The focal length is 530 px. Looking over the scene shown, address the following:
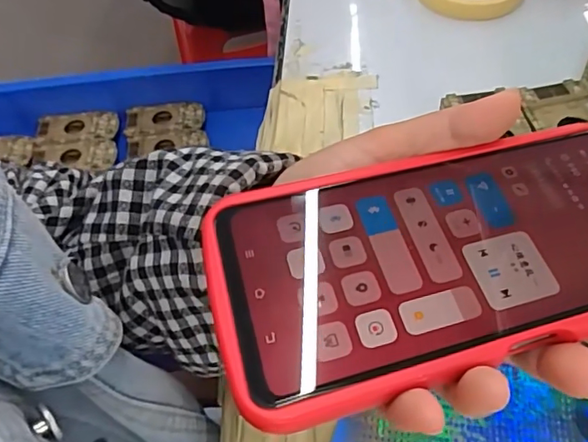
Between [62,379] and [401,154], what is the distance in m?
0.146

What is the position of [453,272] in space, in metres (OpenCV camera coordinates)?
(0.052, 0.017, 0.169)

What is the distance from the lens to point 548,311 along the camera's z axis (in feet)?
0.521

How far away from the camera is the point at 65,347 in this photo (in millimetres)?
192

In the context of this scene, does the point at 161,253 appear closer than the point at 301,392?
No

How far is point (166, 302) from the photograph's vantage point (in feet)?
0.744

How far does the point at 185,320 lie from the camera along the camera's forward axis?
227mm

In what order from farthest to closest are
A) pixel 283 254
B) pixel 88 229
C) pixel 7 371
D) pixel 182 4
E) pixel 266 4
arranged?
pixel 182 4
pixel 266 4
pixel 88 229
pixel 7 371
pixel 283 254

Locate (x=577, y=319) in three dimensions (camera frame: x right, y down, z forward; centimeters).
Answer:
(8.8, 3.1, 15.7)

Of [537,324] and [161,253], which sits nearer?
[537,324]

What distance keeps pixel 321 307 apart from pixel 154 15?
2.018 meters

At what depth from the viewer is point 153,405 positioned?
0.242 metres

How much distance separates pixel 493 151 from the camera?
200 mm

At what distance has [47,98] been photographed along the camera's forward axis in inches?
28.07

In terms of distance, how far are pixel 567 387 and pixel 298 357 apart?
0.257 feet

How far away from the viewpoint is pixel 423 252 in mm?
175

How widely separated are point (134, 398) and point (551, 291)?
169 mm

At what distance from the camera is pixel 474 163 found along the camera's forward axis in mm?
198

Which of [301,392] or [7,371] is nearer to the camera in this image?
[301,392]

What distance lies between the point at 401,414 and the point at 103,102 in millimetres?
673

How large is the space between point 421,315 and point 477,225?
42 millimetres

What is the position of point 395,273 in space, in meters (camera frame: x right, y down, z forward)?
(0.033, 0.017, 0.170)

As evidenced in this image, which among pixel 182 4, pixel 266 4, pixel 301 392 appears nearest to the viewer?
pixel 301 392
